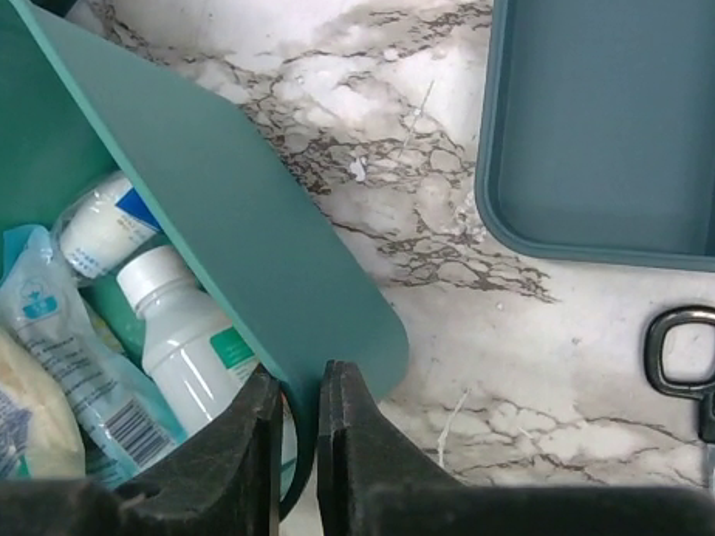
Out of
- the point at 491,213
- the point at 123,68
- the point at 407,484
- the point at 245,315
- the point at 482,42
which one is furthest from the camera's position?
the point at 482,42

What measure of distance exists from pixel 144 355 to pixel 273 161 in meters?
0.092

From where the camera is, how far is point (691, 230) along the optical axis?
0.697 feet

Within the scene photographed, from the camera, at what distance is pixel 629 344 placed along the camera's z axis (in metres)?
0.222

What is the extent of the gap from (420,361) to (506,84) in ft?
0.360

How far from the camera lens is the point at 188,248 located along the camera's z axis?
136 mm

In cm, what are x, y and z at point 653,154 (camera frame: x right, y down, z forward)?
(10.2, -3.9, 21.6)

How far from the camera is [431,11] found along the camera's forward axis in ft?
0.788

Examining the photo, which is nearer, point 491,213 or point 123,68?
point 123,68

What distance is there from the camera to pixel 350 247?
25.3 cm

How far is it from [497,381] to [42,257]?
0.194 meters

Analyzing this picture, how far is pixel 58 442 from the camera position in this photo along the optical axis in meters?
0.240

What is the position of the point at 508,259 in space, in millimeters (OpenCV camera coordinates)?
(57, -3, 234)

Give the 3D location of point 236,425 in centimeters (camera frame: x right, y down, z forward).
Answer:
(-2.0, 2.6, 9.8)

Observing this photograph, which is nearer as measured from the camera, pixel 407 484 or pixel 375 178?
pixel 407 484

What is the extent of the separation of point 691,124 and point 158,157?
17.5 cm

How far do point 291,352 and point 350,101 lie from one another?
140 mm

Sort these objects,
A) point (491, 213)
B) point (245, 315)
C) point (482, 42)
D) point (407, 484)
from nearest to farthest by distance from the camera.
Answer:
point (407, 484) → point (245, 315) → point (491, 213) → point (482, 42)

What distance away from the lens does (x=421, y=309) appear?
24.5cm

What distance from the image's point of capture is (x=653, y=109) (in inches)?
8.47

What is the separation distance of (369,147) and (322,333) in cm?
10.9

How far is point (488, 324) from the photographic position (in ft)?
0.778

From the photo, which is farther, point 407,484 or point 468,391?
point 468,391
